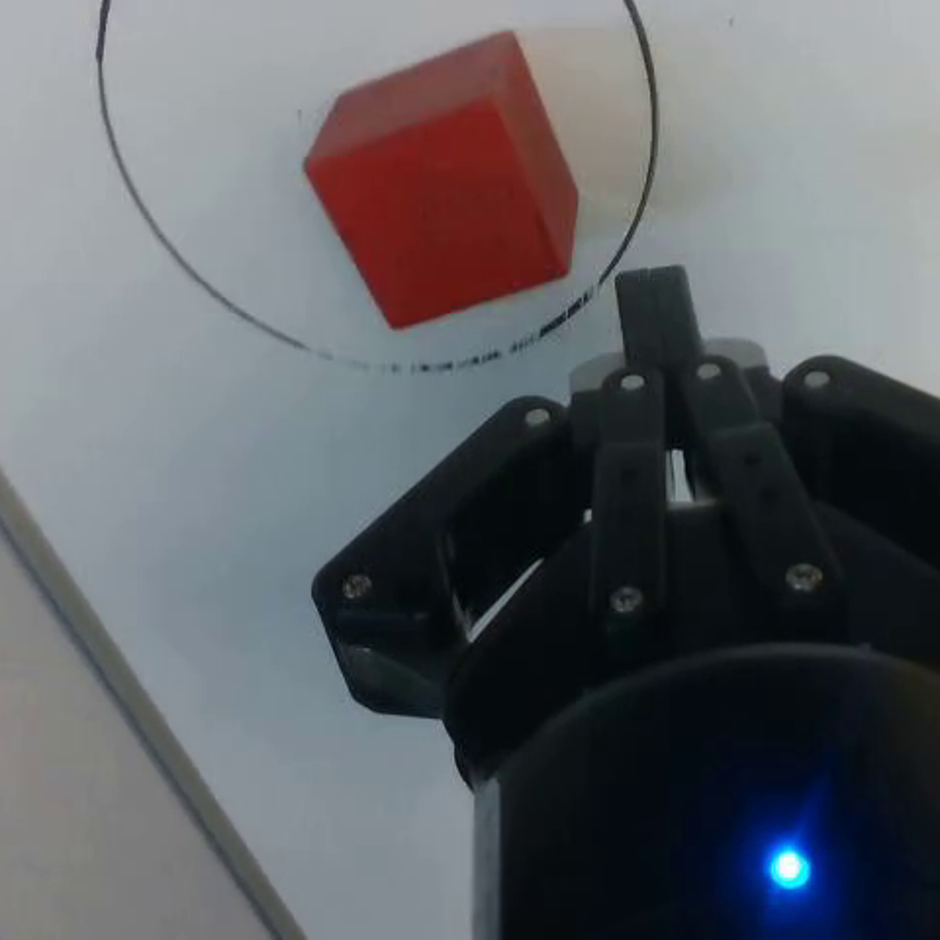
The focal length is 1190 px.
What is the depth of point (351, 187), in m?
0.27
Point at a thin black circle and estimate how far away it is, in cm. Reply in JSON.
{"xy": [196, 275], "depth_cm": 35.8}
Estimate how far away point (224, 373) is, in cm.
38.0
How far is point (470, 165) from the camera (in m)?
0.27
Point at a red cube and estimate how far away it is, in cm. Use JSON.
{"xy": [445, 177], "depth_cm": 27.0}
